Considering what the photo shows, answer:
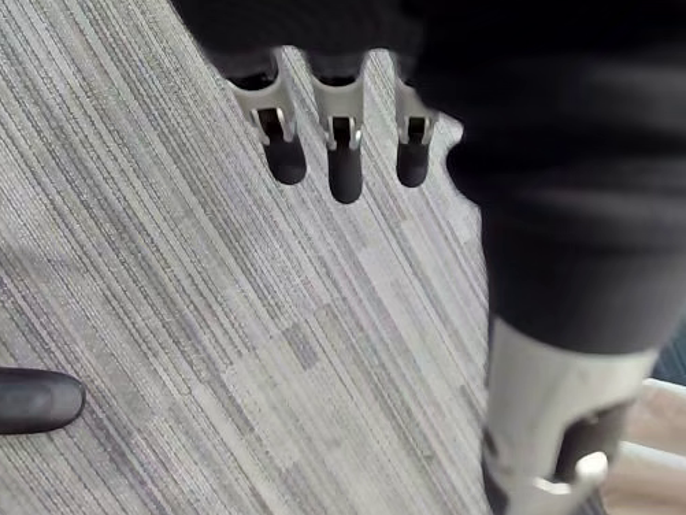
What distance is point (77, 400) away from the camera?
51.6 centimetres

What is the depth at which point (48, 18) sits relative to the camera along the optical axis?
21.30 inches

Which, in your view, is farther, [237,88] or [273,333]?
[273,333]

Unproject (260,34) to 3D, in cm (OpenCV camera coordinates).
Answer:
(-1.5, -4.2, 8.0)

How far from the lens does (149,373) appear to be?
0.551m

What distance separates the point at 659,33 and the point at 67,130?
0.628 metres

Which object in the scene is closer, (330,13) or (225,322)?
(330,13)

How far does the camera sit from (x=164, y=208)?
0.577 metres

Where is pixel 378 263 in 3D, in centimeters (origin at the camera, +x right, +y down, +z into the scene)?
(6.4, 1.1, 72.7)

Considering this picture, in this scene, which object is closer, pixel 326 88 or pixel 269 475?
pixel 326 88

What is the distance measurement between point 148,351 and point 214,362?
80mm

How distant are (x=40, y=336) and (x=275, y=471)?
1.102 ft

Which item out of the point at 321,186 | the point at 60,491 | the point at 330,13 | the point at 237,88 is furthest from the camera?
the point at 321,186

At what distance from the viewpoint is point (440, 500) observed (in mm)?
721

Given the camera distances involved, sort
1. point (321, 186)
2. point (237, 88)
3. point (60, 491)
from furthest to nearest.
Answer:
point (321, 186) > point (60, 491) > point (237, 88)

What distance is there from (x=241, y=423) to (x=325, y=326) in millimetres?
175

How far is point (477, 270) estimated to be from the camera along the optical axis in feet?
2.755

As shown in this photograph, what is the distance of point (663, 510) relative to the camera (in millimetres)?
557

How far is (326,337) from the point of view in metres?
0.661

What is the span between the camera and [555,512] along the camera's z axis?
8.0cm

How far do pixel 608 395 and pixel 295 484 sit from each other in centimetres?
63.7

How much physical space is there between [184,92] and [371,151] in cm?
31.2

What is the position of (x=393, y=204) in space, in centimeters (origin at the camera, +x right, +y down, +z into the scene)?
(9.6, -9.8, 76.0)
